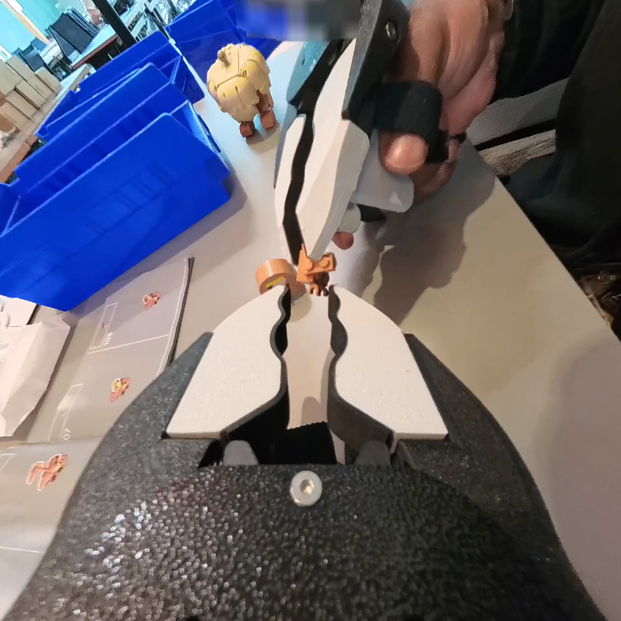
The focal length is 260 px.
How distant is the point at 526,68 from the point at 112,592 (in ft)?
1.099

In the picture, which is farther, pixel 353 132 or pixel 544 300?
pixel 544 300

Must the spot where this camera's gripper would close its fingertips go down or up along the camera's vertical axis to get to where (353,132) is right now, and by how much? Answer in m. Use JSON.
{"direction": "up", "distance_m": 0.062}

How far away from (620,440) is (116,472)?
191 millimetres

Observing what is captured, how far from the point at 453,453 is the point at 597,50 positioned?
10.42 inches

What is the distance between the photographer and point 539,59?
19.7 centimetres

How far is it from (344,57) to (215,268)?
0.675 ft

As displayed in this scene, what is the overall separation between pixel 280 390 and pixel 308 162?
104 millimetres

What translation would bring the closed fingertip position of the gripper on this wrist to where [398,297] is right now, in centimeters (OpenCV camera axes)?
(6.3, 0.1, 4.2)

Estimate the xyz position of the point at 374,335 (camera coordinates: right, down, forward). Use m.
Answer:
(0.023, 0.009, 0.093)

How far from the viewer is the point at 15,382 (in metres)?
0.262

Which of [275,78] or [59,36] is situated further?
[59,36]

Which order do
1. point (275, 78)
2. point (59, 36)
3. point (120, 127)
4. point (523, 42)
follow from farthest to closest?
point (59, 36) → point (275, 78) → point (120, 127) → point (523, 42)

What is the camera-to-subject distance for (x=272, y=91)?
41.2 cm

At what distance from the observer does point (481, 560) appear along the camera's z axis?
0.134ft

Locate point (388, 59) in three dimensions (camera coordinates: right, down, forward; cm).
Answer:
(3.1, -10.0, 10.4)

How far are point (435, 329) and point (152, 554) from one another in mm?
166

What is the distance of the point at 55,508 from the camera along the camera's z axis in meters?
0.167

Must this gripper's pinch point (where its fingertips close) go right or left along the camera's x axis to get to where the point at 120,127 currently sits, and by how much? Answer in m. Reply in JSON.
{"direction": "left", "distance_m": 0.272}

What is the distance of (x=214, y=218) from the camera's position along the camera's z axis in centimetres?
31.5

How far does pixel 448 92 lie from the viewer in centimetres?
15.3

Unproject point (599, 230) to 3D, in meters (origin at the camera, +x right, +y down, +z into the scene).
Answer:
(0.183, -0.051, 0.164)

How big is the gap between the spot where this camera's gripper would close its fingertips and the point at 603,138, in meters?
0.208

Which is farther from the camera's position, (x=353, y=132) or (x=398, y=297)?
(x=398, y=297)

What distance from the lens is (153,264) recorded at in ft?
1.047

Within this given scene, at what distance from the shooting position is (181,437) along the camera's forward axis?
6.2 centimetres

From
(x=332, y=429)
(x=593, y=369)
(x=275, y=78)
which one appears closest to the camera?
(x=332, y=429)
